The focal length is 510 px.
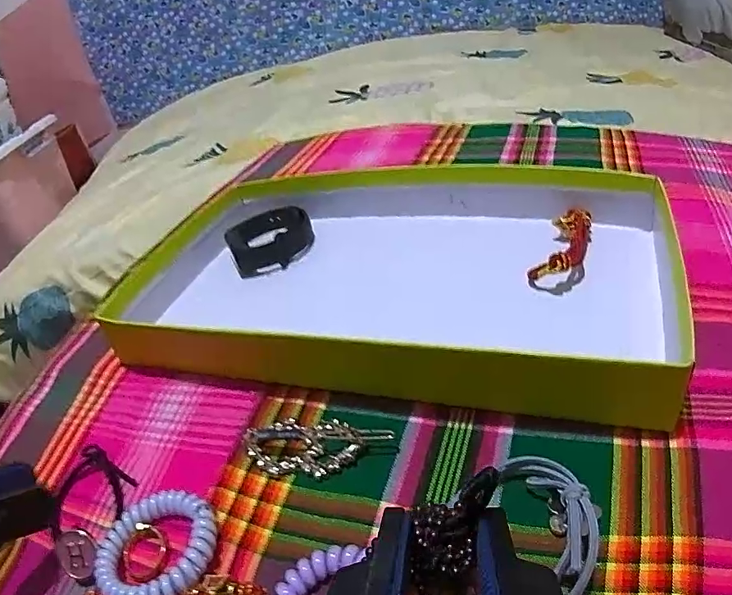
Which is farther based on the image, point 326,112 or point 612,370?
point 326,112

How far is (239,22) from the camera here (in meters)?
1.287

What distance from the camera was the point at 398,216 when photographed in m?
0.316

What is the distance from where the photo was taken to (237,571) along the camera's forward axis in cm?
15.0

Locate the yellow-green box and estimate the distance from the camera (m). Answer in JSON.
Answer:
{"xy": [402, 372], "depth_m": 0.181}

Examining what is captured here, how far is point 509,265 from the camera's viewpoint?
24.8cm

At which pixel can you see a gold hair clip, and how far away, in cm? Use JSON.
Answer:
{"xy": [311, 450], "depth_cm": 18.3}

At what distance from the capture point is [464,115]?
2.326ft

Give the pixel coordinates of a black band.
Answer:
(268, 241)

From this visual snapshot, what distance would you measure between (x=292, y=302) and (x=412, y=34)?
52.34 inches

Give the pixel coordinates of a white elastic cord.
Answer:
(566,503)

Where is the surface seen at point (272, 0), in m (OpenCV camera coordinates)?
(-0.292, -0.863, 1.256)

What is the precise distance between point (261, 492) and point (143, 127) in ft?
4.466

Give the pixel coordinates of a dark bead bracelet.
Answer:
[437,551]

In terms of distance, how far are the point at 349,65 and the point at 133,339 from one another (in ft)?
3.782

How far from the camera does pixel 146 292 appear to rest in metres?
0.285

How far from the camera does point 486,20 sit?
1.304m

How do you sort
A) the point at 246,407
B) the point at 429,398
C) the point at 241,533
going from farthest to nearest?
the point at 246,407 → the point at 429,398 → the point at 241,533

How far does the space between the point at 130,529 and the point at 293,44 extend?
4.740 ft

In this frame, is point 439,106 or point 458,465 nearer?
point 458,465

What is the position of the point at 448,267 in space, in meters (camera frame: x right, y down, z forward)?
(0.042, -0.016, 0.258)

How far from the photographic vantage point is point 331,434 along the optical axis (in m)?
0.184
